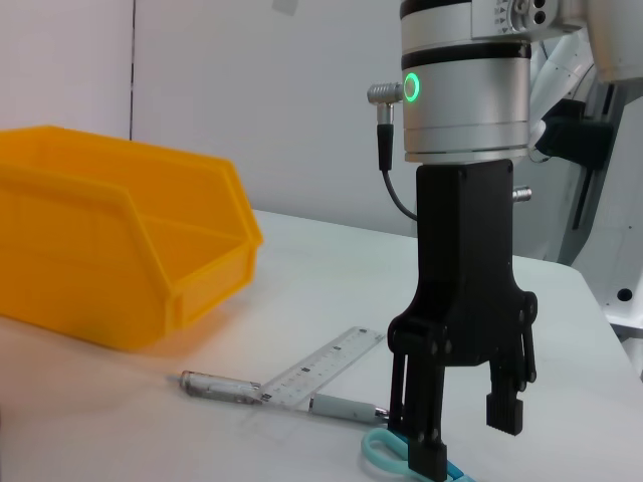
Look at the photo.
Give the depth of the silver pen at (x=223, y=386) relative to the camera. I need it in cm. 37.9 centimetres
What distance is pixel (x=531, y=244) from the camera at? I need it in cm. 218.1 centimetres
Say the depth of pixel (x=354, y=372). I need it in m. 0.429 metres
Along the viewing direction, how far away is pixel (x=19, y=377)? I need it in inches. 14.9 inches
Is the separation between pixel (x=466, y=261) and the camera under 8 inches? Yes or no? No
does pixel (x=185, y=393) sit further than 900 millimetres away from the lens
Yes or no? No
